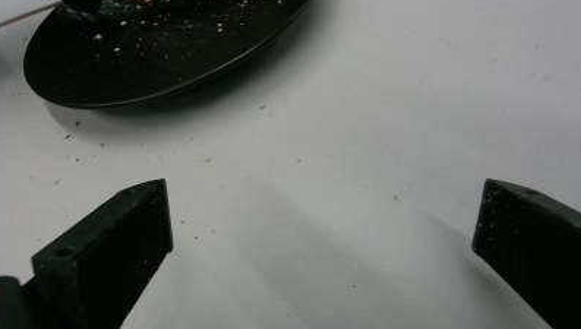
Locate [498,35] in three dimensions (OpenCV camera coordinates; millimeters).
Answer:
(105, -65, 159)

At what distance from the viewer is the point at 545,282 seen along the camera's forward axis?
0.07 metres

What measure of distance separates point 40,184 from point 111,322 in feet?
0.48

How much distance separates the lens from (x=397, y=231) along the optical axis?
0.12 metres

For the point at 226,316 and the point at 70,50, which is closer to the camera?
the point at 226,316

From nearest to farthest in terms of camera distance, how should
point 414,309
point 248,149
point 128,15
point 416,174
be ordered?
point 414,309 → point 416,174 → point 248,149 → point 128,15

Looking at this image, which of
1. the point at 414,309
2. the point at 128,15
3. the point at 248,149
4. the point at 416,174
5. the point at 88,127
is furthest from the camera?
the point at 128,15

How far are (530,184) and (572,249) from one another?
0.06 metres

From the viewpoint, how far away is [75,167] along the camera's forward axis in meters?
0.17

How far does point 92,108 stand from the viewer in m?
0.16

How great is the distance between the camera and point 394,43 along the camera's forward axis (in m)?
0.17

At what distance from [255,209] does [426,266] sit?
6.8 cm

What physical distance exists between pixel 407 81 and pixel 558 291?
113 mm

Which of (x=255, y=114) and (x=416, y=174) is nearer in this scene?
(x=416, y=174)

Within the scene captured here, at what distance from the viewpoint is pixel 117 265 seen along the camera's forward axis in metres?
0.07

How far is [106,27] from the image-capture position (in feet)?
0.77

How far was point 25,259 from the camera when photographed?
0.14 meters

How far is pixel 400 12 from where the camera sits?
188 millimetres

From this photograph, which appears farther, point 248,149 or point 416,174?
point 248,149

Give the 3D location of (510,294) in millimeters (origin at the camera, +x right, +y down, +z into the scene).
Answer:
(67, 40, 96)

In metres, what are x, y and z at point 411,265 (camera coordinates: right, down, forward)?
(0.041, 0.034, 0.107)

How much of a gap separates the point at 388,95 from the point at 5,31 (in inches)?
14.25

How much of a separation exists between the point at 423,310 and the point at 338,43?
145 millimetres
